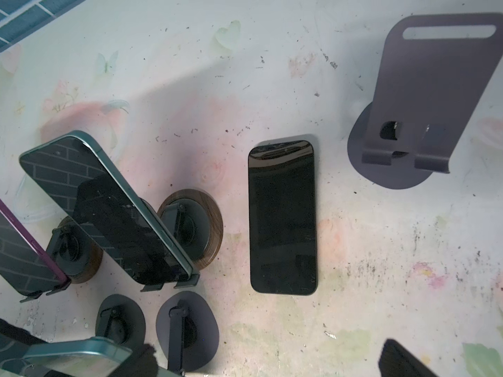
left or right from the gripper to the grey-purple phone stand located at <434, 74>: right
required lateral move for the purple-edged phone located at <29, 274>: left
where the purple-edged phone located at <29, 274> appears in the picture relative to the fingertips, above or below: above
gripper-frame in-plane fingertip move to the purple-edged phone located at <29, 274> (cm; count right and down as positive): [-27.4, 9.2]
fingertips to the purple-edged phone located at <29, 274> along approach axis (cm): 16.1
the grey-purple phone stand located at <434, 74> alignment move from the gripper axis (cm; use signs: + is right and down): [10.3, -9.6]
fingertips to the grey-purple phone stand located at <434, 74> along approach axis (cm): 9.9
